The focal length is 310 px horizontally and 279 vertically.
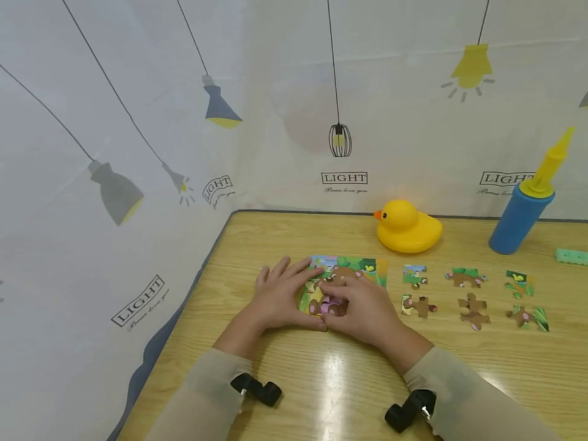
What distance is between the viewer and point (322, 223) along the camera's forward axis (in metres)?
0.687

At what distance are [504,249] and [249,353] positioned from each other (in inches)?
18.85

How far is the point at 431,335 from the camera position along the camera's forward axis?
46.7cm

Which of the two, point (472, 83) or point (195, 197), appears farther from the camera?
point (195, 197)

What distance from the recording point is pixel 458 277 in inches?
20.75

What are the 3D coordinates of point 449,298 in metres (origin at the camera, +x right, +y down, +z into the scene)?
(0.261, 0.147, 0.505)

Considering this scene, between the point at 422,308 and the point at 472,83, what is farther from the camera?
the point at 422,308

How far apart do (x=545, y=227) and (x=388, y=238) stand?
0.295 metres

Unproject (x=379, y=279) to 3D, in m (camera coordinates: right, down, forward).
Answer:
(0.157, 0.119, 0.554)

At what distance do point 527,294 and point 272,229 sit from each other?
1.629 ft

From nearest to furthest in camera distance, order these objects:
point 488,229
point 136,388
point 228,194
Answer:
point 136,388
point 488,229
point 228,194

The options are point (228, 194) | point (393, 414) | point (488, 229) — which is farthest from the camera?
point (228, 194)

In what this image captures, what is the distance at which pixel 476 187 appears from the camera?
55.5 centimetres

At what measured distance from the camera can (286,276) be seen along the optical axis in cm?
57.4

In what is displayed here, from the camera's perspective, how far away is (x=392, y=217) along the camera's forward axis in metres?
0.562

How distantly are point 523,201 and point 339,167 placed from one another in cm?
30.7

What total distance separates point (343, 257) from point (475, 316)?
9.72 inches

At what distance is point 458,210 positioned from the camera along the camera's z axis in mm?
605

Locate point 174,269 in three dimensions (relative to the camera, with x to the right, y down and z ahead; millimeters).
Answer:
(-207, 95, 544)

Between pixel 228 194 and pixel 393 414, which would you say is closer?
pixel 393 414

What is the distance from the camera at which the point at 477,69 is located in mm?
411

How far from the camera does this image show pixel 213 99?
52.9 centimetres

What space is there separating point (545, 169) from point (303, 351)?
1.510 feet
